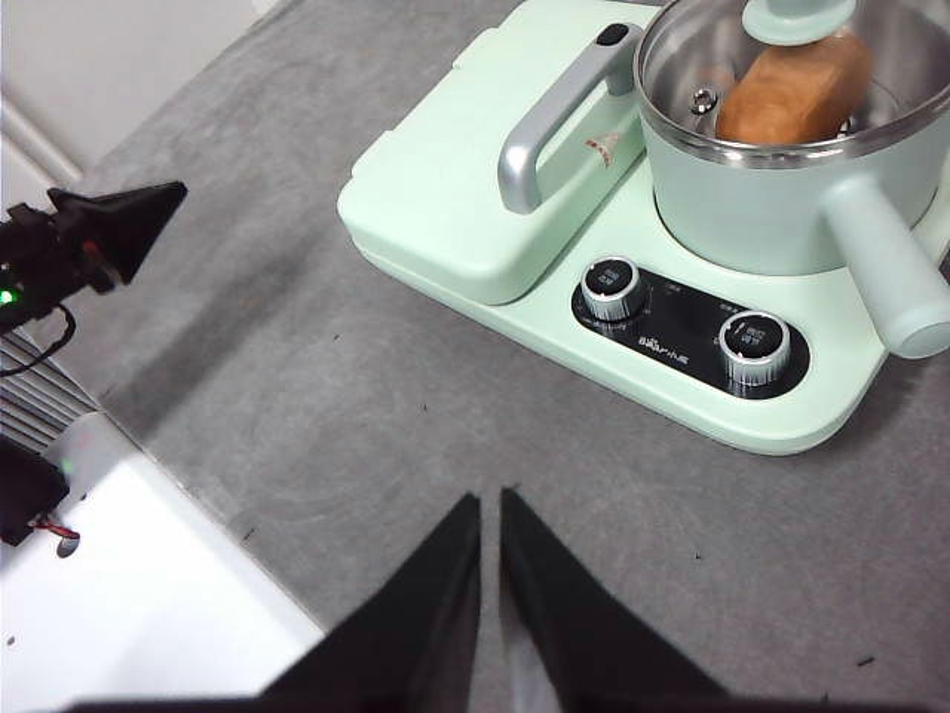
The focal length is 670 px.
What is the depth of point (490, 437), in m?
0.435
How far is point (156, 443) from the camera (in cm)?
52.5
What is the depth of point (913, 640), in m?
0.308
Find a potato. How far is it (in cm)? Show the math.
Location: (783, 89)
Edges: (721, 110), (870, 77)
Size in pixels = sqrt((870 - 721)**2 + (110 - 77)**2) = 153 px
True size ~ 7.5 cm
Distance = focal length * true size / size in pixels = 670 * 7.5 / 153 = 32.8 cm
